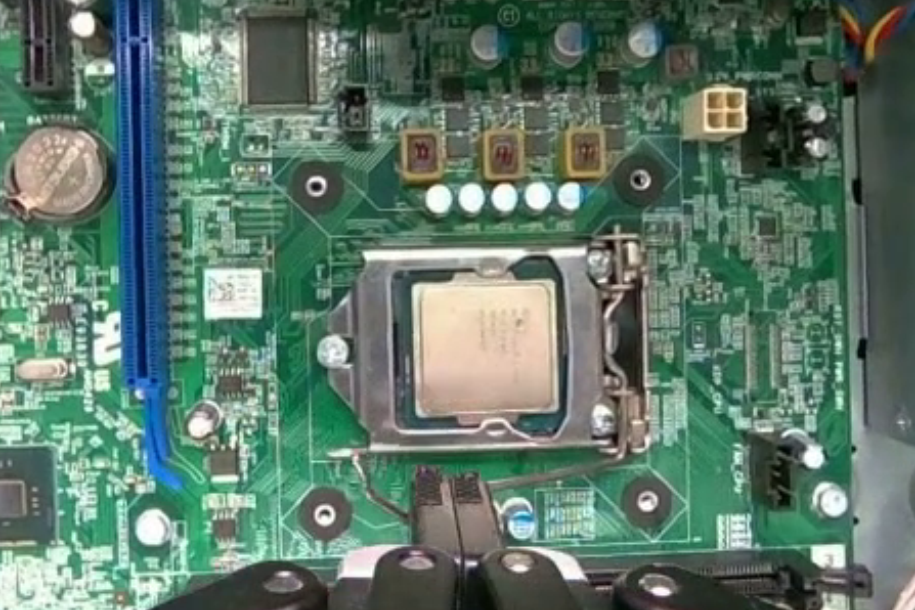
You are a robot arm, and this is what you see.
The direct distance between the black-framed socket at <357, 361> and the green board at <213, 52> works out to 7.8 centimetres.
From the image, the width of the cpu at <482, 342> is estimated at 3.2 centimetres.
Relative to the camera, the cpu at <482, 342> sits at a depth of 18.2 centimetres.
